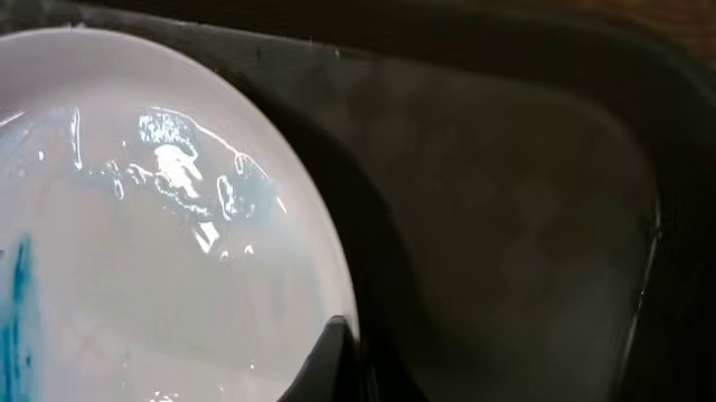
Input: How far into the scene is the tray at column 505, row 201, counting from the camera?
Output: 3.9 in
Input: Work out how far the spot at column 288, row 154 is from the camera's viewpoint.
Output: 4.0 in
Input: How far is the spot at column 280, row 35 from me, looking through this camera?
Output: 4.4 in
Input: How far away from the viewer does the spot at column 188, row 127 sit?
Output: 4.4 in
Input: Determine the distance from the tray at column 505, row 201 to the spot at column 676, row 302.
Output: 1.9 in
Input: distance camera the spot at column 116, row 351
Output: 4.6 in
